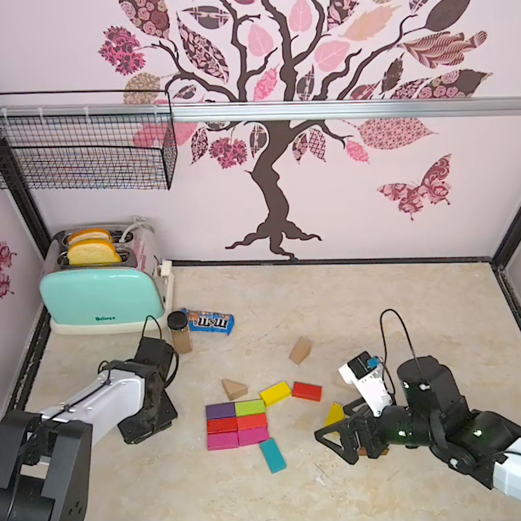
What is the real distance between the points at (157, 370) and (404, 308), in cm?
67.9
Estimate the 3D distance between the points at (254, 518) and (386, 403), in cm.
32.8
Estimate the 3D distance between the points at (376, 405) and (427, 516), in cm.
28.9
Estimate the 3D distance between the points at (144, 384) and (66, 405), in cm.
14.1
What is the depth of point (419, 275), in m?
1.214
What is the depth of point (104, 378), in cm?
64.0
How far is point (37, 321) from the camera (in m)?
1.177
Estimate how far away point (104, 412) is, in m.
0.565
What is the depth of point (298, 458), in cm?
90.2
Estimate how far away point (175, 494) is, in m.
0.865
